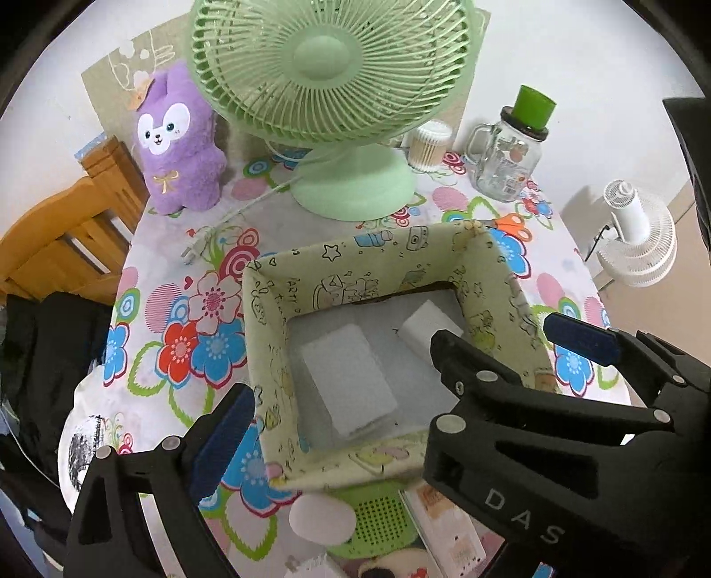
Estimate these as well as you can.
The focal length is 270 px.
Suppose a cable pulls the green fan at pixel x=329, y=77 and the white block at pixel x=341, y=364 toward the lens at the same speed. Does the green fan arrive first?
Yes.
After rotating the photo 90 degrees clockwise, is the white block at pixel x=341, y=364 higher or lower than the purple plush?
Lower.
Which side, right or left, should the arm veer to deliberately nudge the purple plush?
Left.
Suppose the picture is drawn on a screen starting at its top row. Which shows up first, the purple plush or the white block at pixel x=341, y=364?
The purple plush.
